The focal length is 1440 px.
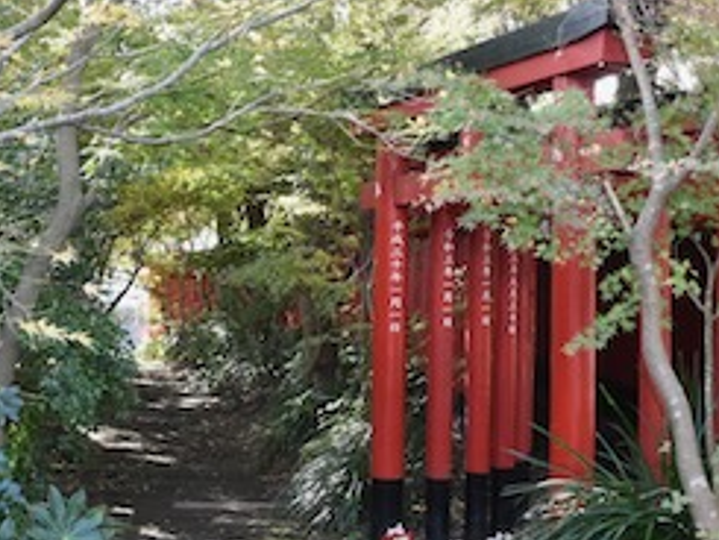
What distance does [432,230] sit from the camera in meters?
9.46

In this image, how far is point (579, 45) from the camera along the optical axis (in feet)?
22.4

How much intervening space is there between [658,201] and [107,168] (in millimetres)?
4398

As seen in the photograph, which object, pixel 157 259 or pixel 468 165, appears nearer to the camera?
pixel 468 165

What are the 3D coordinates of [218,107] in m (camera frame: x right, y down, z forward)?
(-0.82, -0.95, 8.40)

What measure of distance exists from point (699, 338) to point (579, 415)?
4098 millimetres

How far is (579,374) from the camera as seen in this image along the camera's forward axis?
7.51 m

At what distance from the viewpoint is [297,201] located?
1062 centimetres

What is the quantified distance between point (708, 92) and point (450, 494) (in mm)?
4424

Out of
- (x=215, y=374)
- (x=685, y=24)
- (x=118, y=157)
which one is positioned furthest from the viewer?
(x=215, y=374)

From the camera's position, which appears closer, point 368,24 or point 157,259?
point 368,24

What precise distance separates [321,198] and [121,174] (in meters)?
2.11

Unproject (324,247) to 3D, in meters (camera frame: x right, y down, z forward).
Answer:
(-0.29, -0.18, 11.84)

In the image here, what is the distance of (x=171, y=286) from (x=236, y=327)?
2.51m

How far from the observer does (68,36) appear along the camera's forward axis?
23.3 ft

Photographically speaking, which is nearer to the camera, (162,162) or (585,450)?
(585,450)

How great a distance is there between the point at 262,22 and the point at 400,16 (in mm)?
3296

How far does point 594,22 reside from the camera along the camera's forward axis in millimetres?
6642

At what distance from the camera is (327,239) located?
1190 centimetres

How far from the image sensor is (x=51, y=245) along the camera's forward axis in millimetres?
8941

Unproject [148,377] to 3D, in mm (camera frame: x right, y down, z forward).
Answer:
(-3268, 1658, 22471)

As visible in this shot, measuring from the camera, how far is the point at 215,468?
44.7ft

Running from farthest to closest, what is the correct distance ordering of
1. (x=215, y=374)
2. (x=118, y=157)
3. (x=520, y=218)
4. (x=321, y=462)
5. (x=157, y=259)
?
(x=215, y=374), (x=157, y=259), (x=321, y=462), (x=118, y=157), (x=520, y=218)
